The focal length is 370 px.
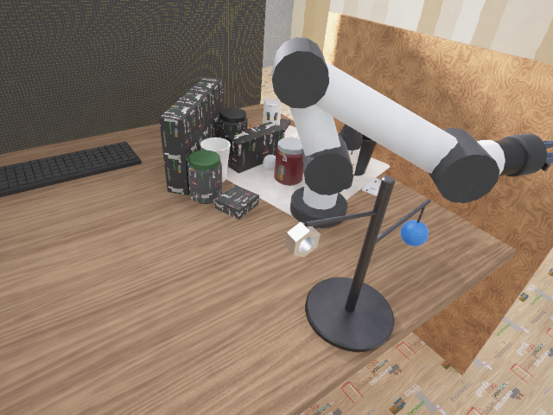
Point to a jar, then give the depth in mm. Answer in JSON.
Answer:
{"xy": [289, 162], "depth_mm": 925}

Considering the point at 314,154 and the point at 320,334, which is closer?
the point at 320,334

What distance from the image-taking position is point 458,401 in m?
1.35

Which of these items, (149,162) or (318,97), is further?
(149,162)

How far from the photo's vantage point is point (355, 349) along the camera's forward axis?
22.91 inches

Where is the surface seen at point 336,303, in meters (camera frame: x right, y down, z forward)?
(0.106, 0.168, 0.648)

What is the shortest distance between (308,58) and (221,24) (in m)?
0.73

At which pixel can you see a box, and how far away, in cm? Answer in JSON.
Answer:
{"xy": [189, 130], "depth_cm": 83.8}

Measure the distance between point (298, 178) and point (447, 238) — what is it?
14.91 inches

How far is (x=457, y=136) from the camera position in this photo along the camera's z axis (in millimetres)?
694

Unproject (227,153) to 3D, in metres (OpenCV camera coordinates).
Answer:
(-0.122, -0.136, 0.916)

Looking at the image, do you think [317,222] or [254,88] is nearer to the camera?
[317,222]

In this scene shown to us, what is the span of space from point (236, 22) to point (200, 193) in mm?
721

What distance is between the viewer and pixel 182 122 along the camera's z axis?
2.587 ft

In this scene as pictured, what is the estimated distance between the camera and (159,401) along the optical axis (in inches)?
19.68

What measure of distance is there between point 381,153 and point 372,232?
3.167ft

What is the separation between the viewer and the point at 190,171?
0.83 m

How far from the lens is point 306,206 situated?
33.17 inches

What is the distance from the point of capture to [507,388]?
1.41m
